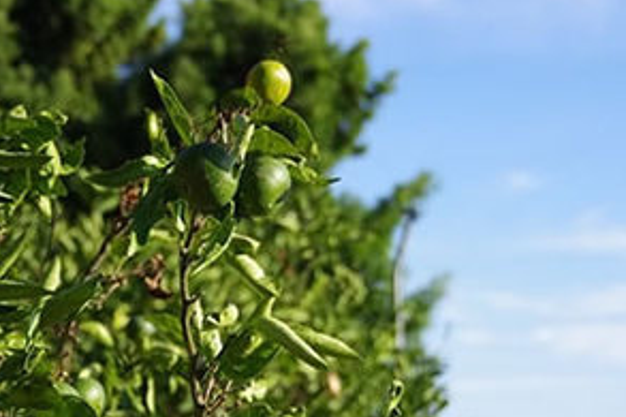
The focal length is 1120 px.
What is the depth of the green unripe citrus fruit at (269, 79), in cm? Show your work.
Edges: (245, 82), (293, 82)
Actual size ≈ 6.1 cm
Apparent size = 293 - 245 = 48 px
Distance = focal length · actual size / apparent size = 1120 · 6.1 / 48 = 142.3 cm
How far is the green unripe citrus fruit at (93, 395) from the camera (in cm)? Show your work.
Edges: (79, 377), (104, 409)
Actual size ≈ 5.9 cm
Apparent size = √((104 - 79)² + (409 - 377)²) = 41 px
Distance = focal length · actual size / apparent size = 1120 · 5.9 / 41 = 161.2 cm
